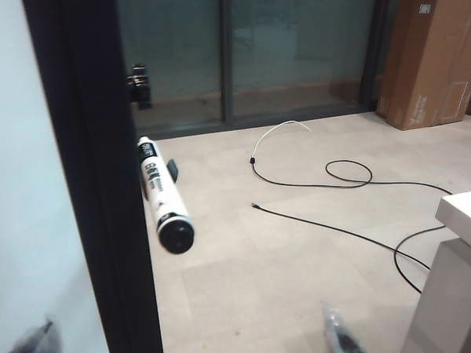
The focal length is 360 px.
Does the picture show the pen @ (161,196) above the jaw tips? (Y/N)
Y.
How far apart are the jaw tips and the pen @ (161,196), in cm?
The gap is 7.9 cm.
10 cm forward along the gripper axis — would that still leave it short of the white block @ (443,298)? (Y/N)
Y
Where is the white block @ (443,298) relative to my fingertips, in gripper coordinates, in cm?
It's 22.3 cm to the right, 19.9 cm down and 18.9 cm forward in the gripper's frame.
